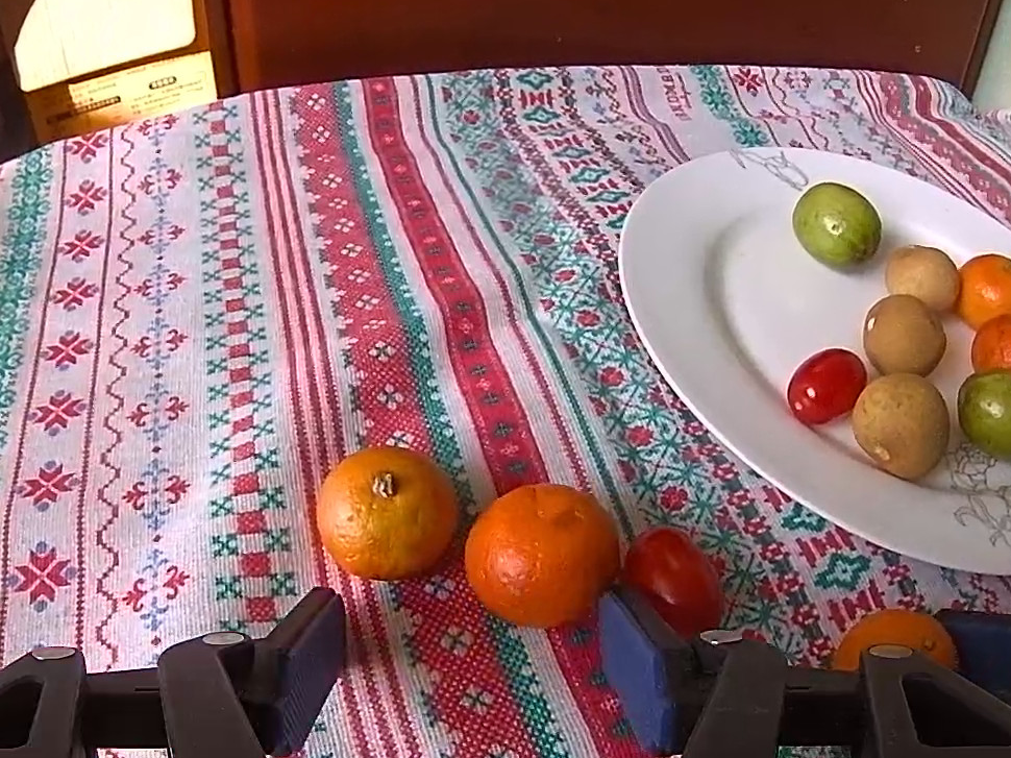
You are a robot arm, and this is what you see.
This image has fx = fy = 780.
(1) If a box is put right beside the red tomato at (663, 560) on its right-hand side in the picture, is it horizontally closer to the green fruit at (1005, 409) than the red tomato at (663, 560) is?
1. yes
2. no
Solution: 1
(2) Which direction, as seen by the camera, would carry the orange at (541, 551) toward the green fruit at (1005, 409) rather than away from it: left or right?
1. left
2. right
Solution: 2
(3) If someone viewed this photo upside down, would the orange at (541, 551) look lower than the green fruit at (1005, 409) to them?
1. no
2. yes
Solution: 1
